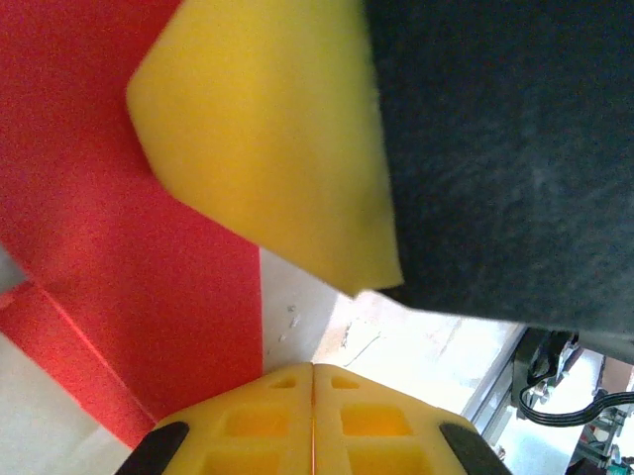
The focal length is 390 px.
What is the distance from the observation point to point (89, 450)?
0.062 m

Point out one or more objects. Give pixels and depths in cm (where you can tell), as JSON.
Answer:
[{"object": "dark mass", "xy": [495, 148], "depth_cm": 3.0}, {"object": "black cable", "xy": [565, 419]}]

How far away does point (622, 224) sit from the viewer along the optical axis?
32 millimetres

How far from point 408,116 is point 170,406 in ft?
0.214

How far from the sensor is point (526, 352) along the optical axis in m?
0.238

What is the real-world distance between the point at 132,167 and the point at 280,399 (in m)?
0.048

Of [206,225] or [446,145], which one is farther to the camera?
[206,225]

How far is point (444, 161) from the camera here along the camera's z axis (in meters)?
0.031

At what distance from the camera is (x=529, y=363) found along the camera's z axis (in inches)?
9.32

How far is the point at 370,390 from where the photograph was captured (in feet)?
0.251

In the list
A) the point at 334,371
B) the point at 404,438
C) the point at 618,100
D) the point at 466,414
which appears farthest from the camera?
the point at 466,414

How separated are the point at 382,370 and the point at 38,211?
106mm

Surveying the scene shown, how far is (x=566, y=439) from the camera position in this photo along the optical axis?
1.767 ft

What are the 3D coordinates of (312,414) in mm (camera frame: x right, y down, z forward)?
(0, 31, 69)

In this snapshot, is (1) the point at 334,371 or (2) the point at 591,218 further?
(1) the point at 334,371

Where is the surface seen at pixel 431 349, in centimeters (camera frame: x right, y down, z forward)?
(4.6, 4.1, 14.7)

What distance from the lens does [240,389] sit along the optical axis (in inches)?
3.05

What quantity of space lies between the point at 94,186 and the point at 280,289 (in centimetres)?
4.3
